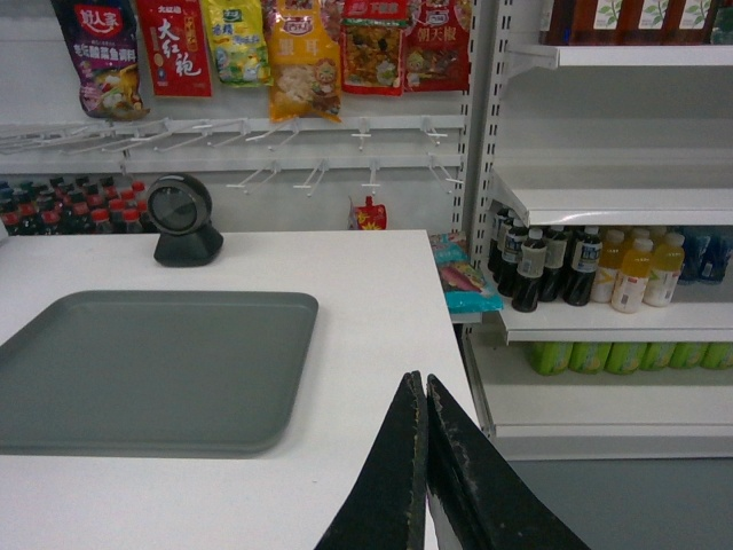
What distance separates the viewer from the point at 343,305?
0.606 meters

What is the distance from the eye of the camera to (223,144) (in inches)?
46.31

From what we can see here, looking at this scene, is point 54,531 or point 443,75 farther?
point 443,75

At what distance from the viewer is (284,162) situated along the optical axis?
1.198 meters

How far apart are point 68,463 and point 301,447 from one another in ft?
0.661

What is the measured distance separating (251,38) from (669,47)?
0.823 meters

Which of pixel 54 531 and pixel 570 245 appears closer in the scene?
pixel 54 531

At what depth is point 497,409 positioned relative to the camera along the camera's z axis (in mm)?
1190

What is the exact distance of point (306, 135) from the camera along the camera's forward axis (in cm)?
116.9

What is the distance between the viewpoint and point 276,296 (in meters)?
0.599

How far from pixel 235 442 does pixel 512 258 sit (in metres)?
0.882

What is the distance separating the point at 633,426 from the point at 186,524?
114.8 cm

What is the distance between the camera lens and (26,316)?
0.589 m

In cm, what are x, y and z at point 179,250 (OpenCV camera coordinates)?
(-29.7, -5.0, 69.4)

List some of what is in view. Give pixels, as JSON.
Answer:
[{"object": "tray", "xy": [149, 366]}]

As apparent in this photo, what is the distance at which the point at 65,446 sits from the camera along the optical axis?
40.3 centimetres

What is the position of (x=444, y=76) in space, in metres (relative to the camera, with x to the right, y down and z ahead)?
(0.164, -0.483, 1.065)

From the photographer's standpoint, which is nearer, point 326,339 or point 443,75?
point 326,339
